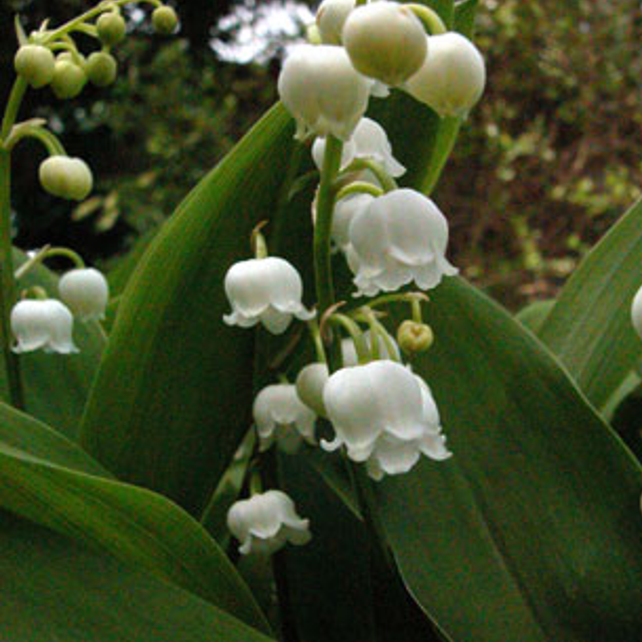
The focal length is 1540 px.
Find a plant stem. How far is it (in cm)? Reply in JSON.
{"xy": [325, 224], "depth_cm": 10.4}
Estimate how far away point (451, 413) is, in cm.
11.6
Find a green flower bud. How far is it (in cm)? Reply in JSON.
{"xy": [386, 41], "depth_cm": 9.2}
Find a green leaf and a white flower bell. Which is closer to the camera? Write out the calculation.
Green leaf: at (184, 333), depth ≈ 12.5 cm
White flower bell: at (382, 417), depth ≈ 10.1 cm
Depths: 10.1 < 12.5
Answer: white flower bell
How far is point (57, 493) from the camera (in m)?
0.098
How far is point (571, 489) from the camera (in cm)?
11.0
